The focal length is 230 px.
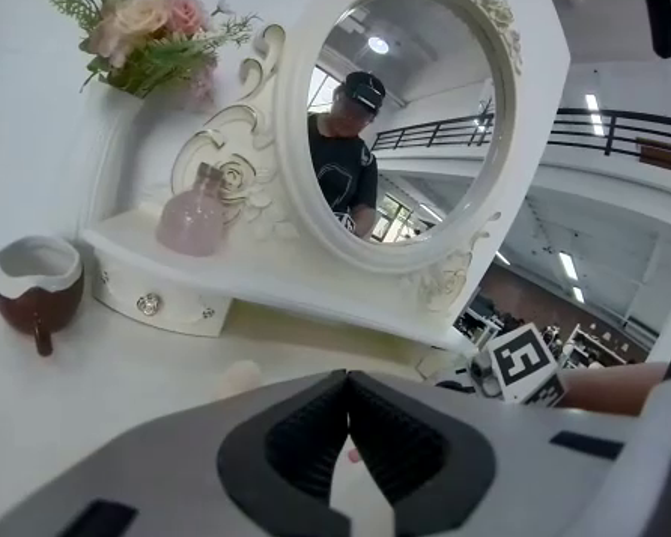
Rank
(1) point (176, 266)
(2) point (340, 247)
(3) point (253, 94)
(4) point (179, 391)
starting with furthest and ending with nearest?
(2) point (340, 247) → (3) point (253, 94) → (1) point (176, 266) → (4) point (179, 391)

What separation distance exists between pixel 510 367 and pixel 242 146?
434 mm

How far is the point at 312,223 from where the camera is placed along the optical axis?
359 millimetres

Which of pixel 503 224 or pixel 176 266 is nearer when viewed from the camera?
pixel 176 266

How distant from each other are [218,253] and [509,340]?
15.19 inches

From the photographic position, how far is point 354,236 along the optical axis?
0.399 m

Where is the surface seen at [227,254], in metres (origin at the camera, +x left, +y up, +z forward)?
(0.155, 0.018, 0.311)

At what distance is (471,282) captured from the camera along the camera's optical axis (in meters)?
0.614

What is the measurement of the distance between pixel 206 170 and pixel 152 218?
0.389 feet

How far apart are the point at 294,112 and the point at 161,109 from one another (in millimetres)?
189

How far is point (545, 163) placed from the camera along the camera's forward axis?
1.843 metres

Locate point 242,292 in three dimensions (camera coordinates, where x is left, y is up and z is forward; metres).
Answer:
(0.107, -0.028, 0.254)

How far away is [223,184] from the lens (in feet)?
0.927

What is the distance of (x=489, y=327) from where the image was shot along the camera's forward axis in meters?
4.200

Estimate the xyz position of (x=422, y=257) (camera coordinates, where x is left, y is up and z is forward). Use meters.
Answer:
(-0.182, 0.021, 0.457)

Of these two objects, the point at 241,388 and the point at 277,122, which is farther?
the point at 277,122

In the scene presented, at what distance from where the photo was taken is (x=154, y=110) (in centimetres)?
22.6

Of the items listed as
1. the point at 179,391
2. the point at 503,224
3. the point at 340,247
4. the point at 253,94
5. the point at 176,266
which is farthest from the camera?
the point at 503,224

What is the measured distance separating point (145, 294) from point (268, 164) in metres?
0.235

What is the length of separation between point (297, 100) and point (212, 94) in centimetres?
11.9

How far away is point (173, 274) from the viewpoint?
0.213m

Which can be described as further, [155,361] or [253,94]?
[253,94]

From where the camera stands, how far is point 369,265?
42.5 cm
